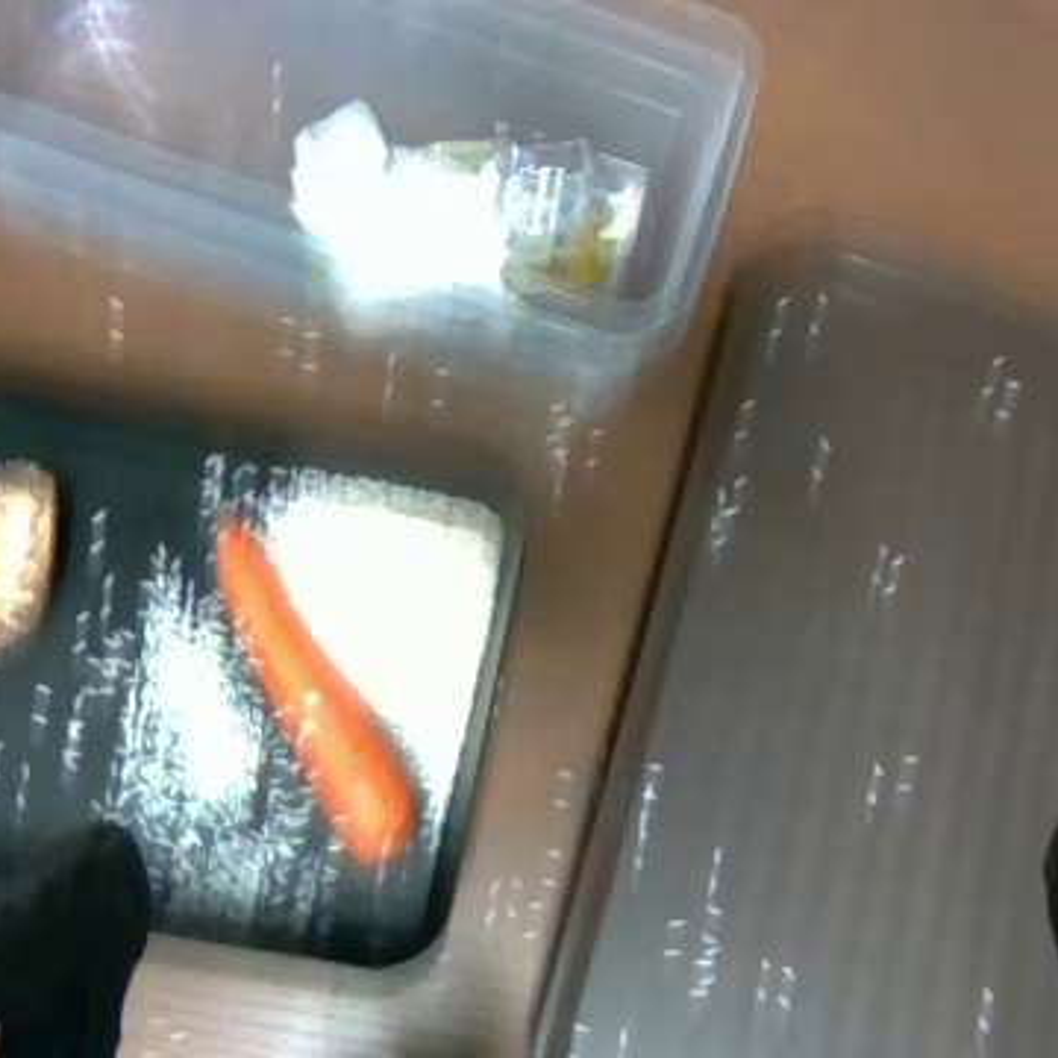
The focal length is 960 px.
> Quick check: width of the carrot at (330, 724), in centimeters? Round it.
3 cm
